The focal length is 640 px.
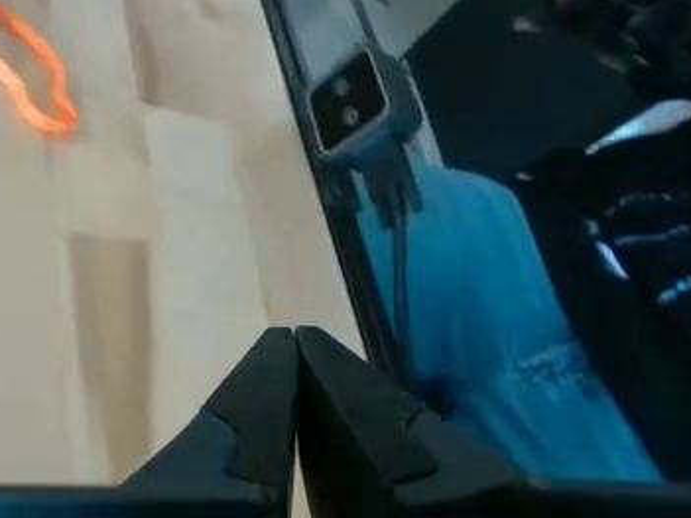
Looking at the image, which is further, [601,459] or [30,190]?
[601,459]

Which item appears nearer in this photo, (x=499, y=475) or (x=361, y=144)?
(x=499, y=475)

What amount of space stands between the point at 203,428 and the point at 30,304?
14.7 cm

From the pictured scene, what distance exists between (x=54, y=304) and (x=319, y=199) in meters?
0.15

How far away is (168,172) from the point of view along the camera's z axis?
255 millimetres

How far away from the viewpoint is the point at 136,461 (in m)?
0.19

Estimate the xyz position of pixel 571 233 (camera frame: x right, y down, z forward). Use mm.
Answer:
(193, -23, 595)

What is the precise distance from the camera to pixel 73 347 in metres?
0.19

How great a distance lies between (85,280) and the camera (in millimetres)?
206

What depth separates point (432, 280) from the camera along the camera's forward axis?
53.5cm

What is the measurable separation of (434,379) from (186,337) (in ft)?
1.15

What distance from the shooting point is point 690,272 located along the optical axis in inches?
21.36

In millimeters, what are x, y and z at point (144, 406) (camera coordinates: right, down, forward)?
(-66, 48, 201)

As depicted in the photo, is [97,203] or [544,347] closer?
[97,203]

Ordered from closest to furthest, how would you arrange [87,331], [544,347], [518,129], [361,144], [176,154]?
[87,331]
[176,154]
[361,144]
[544,347]
[518,129]

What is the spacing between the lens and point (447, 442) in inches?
2.72

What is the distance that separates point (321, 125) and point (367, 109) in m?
0.03

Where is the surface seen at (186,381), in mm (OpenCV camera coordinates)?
(-56, 42, 216)

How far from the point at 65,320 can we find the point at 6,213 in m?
0.04

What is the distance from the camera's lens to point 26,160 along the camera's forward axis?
0.691ft

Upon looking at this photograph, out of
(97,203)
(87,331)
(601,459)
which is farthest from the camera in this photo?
(601,459)

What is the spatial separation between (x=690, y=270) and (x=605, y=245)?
0.209 feet

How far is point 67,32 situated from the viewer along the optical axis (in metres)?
0.25
